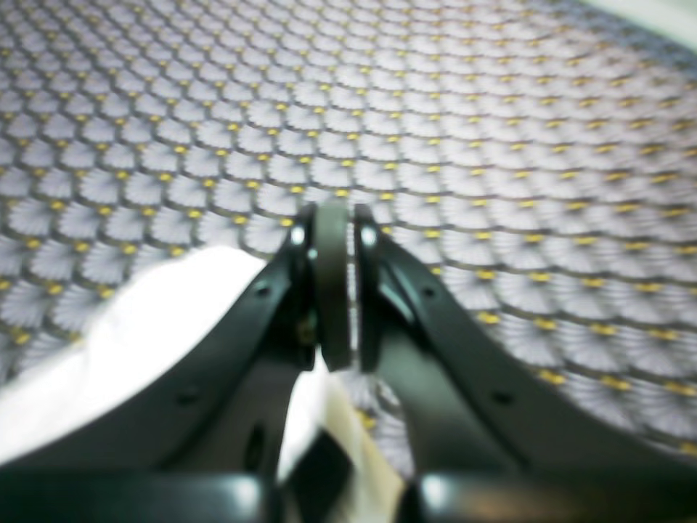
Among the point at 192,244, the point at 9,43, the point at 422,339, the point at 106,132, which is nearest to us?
the point at 422,339

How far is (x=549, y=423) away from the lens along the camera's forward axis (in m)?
0.054

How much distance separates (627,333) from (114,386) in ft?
0.825

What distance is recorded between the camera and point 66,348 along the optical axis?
0.634 feet

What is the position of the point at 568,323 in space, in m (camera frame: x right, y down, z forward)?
(0.114, 0.032, 0.205)

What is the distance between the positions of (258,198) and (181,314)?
0.287ft

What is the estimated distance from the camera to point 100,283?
0.215 metres

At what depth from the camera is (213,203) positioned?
249 mm

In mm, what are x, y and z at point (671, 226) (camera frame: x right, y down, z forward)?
(198, -21, 241)

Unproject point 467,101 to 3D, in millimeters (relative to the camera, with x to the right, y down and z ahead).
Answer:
(94, -126, 312)

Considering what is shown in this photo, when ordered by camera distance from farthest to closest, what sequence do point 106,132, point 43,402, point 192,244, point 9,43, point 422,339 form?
point 9,43, point 106,132, point 192,244, point 43,402, point 422,339

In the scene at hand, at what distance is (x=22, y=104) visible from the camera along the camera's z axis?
298 millimetres

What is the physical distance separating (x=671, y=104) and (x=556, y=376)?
10.61 inches

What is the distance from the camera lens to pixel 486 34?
1.216 feet

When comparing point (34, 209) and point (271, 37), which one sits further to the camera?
point (271, 37)

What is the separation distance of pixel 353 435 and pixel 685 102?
365 millimetres

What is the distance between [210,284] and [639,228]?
0.255m

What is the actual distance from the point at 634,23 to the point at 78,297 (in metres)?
0.527

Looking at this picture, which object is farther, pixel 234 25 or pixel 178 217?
pixel 234 25

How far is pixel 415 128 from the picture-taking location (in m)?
0.292

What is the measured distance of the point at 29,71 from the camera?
321mm

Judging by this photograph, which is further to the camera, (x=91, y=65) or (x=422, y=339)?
(x=91, y=65)

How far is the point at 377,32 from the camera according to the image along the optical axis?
14.49 inches
